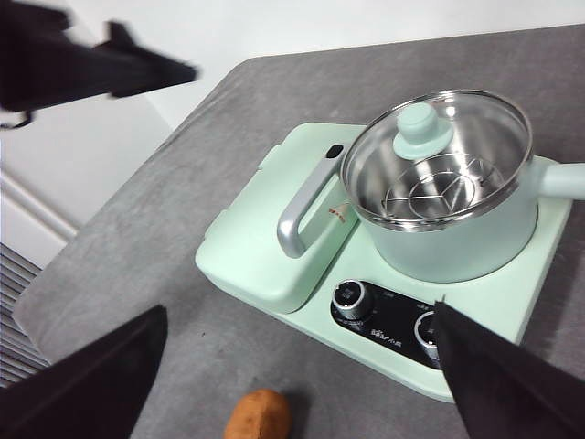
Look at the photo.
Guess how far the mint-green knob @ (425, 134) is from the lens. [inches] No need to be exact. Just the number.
13
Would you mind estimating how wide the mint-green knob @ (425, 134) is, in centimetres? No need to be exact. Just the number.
4
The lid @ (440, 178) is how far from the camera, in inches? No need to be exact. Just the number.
16
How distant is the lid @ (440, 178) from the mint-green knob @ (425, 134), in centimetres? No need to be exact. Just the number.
9
